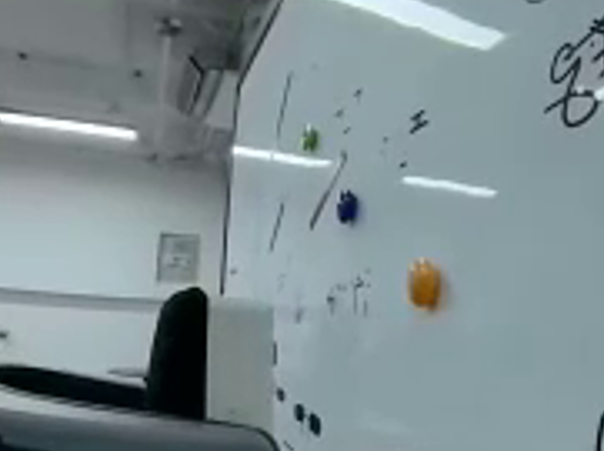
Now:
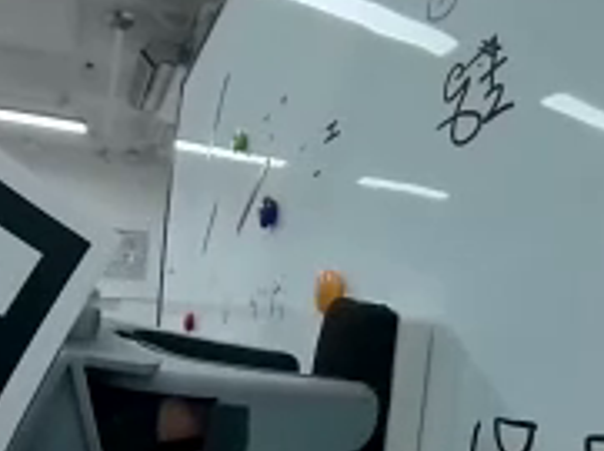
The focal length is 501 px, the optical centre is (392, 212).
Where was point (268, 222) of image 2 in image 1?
[348, 216]
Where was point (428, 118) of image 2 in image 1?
[534, 101]
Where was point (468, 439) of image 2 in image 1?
[595, 426]
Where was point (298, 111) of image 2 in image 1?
[376, 104]
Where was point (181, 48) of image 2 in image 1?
[228, 53]
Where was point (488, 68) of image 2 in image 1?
[602, 47]
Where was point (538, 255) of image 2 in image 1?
out of view
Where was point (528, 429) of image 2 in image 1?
out of view
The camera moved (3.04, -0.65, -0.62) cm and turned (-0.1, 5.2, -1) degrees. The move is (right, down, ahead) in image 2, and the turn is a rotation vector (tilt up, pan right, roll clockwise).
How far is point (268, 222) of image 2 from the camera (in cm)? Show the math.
In image 1: (348, 216)
Lens distortion: small
Corrected for the turn = (348, 216) rotated by (0.1, -5.2, 1) degrees = (302, 214)
Parallax in x = 302 - 268 = 34 px
Pixels from centre = 302 - 392 = -90 px
Depth = (focal length × move right - pixels from centre × move ahead) / parallax = (501 × 3.04 - (-90) × (-0.62)) / 34 = (1523.04 - 55.8) / 34 = 1467.24 / 34 = 43.2 cm
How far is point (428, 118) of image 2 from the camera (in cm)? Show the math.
In image 1: (534, 101)
Lens distortion: small
Corrected for the turn = (534, 101) rotated by (0.1, -5.2, 1) degrees = (488, 105)
Parallax in x = 488 - 428 = 60 px
Pixels from centre = 488 - 392 = 96 px
Depth = (focal length × move right - pixels from centre × move ahead) / parallax = (501 × 3.04 - 96 × (-0.62)) / 60 = (1523.04 - (-59.52)) / 60 = 1582.56 / 60 = 26.4 cm
